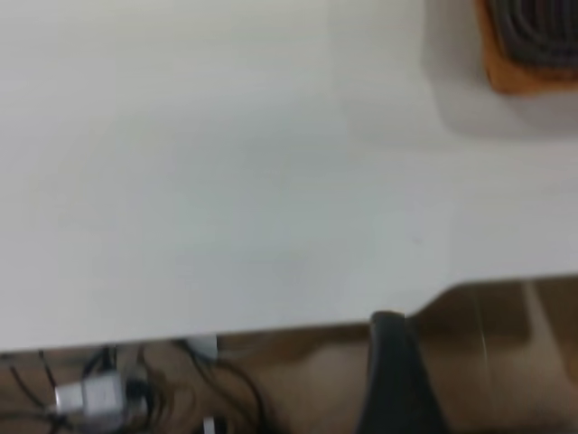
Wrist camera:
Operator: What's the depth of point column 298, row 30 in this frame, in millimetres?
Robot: Approx. 490 millimetres.
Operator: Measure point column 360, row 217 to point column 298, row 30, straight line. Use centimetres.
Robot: Approx. 17.7 centimetres.
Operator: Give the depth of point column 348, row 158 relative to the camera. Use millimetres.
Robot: Approx. 465 millimetres.
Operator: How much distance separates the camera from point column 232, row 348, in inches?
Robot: Approx. 50.3 inches.
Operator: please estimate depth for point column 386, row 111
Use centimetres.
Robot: Approx. 47.6 centimetres.
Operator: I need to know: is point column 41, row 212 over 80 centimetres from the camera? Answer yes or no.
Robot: No.
